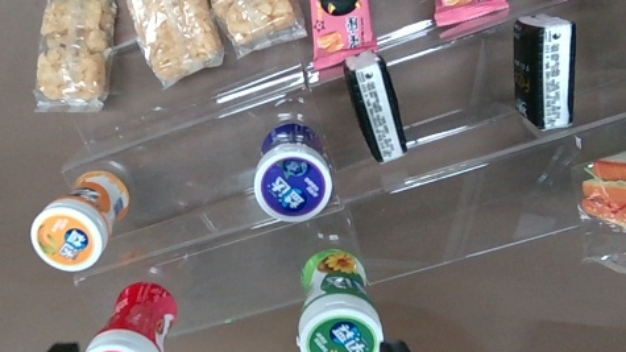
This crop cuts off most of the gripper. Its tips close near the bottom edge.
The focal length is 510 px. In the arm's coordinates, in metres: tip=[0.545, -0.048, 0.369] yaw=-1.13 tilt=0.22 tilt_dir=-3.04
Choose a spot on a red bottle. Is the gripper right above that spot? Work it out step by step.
Red bottle: at (129, 350)
Going straight down, the gripper lands at: (276, 144)
Offset right in the picture ≈ -0.097 m
Offset up in the picture ≈ -0.120 m
Picture right, in the arm's axes = (cos(yaw), sin(yaw)) = (cos(-1.13), sin(-1.13)) = (0.427, -0.904)
Picture up, in the arm's axes = (-sin(yaw), cos(yaw)) = (0.904, 0.427)
Move = offset right · picture right + offset up · picture up = -0.097 · (0.427, -0.904) + (-0.120) · (0.904, 0.427) = (-0.150, 0.036) m
Goal = tip + move = (0.545, -0.048) + (-0.150, 0.036) = (0.395, -0.012) m
Length of the move = √((-0.150)² + 0.036²) = 0.154 m
Lined up (within 0.02 m)? 0.154 ≥ 0.02, so no
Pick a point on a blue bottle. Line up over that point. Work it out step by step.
Blue bottle: at (293, 174)
Going straight down, the gripper lands at: (276, 144)
Offset right in the picture ≈ 0.012 m
Offset up in the picture ≈ -0.017 m
Picture right, in the arm's axes = (cos(yaw), sin(yaw)) = (cos(-1.13), sin(-1.13)) = (0.427, -0.904)
Picture up, in the arm's axes = (-sin(yaw), cos(yaw)) = (0.904, 0.427)
Move = offset right · picture right + offset up · picture up = 0.012 · (0.427, -0.904) + (-0.017) · (0.904, 0.427) = (-0.010, -0.018) m
Goal = tip + move = (0.545, -0.048) + (-0.010, -0.018) = (0.535, -0.066) m
Length of the move = √((-0.010)² + (-0.018)²) = 0.021 m
Lined up already (within 0.02 m)? 0.021 ≥ 0.02, so no
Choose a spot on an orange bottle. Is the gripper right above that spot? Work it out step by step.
Orange bottle: at (77, 223)
Going straight down, the gripper lands at: (276, 144)
Offset right in the picture ≈ -0.147 m
Offset up in the picture ≈ -0.054 m
Picture right, in the arm's axes = (cos(yaw), sin(yaw)) = (cos(-1.13), sin(-1.13)) = (0.427, -0.904)
Picture up, in the arm's axes = (-sin(yaw), cos(yaw)) = (0.904, 0.427)
Move = offset right · picture right + offset up · picture up = -0.147 · (0.427, -0.904) + (-0.054) · (0.904, 0.427) = (-0.112, 0.110) m
Goal = tip + move = (0.545, -0.048) + (-0.112, 0.110) = (0.433, 0.062) m
Length of the move = √((-0.112)² + 0.110²) = 0.157 m
Lined up (within 0.02 m)? 0.157 ≥ 0.02, so no
